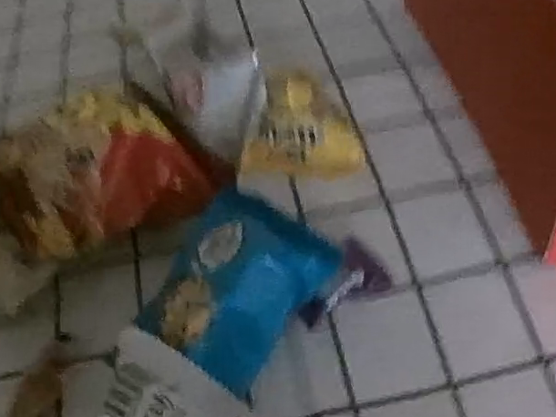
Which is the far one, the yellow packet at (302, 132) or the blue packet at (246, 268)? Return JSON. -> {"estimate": "yellow packet"}
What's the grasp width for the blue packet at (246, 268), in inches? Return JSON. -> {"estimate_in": 1.9}
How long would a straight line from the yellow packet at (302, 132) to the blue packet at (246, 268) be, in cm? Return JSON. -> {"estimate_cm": 8.8}
